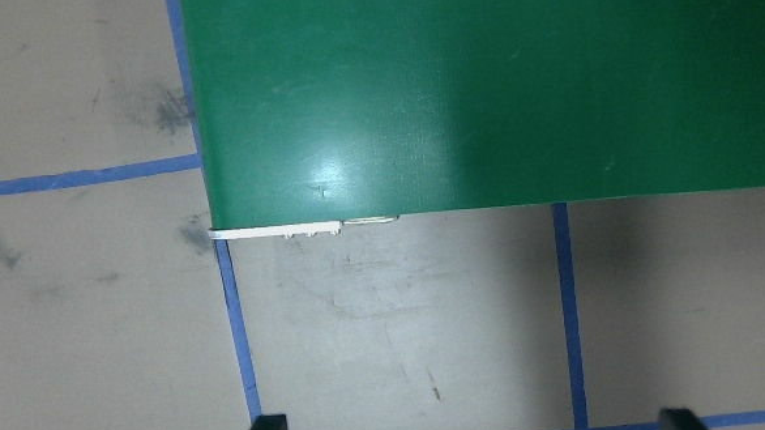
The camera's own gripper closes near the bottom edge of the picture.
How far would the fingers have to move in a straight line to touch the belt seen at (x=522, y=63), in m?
From the end effector fingertips to the belt seen at (x=522, y=63) it is 0.230 m.
